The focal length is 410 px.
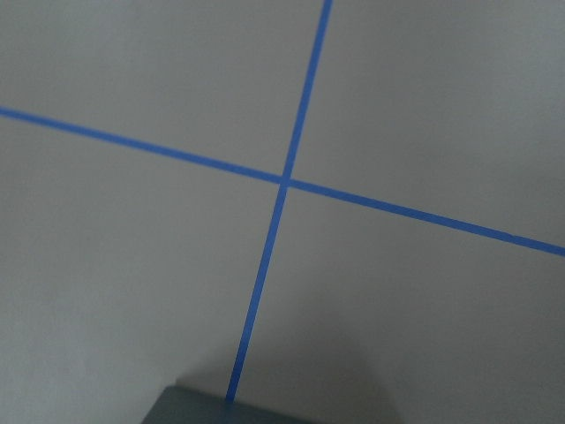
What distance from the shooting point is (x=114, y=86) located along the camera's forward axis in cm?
48.1

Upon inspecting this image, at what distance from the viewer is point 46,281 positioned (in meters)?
0.479

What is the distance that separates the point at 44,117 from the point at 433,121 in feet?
1.489

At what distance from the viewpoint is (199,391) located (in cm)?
47.2

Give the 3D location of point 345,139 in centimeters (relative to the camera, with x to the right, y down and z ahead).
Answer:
(7.3, -8.7, 47.5)

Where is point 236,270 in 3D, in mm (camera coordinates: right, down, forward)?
(-54, 66, 476)

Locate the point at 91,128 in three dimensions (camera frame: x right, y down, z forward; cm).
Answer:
(-22.4, -10.0, 48.0)

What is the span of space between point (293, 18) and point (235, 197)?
0.219 m

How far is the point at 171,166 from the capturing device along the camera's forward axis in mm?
477

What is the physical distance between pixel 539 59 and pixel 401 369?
15.46 inches

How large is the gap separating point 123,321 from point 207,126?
247 mm

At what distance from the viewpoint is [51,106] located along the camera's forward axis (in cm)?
48.2

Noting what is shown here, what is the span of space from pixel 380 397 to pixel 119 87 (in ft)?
1.542

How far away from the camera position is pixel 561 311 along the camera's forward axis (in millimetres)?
469

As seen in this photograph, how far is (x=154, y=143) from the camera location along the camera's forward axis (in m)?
0.479

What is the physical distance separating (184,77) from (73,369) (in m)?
0.365

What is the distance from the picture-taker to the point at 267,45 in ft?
1.568

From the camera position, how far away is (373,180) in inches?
18.65
